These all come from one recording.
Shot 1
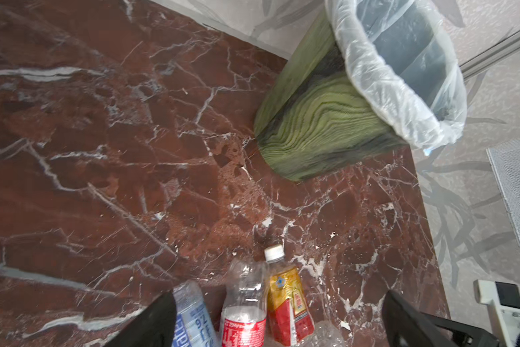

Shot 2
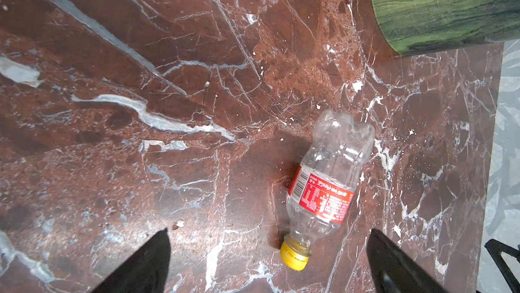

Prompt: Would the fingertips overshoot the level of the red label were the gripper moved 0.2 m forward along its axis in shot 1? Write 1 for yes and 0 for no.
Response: 1

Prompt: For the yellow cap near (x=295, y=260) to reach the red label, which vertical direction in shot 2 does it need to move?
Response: up

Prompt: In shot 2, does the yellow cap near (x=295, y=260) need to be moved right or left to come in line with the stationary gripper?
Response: left

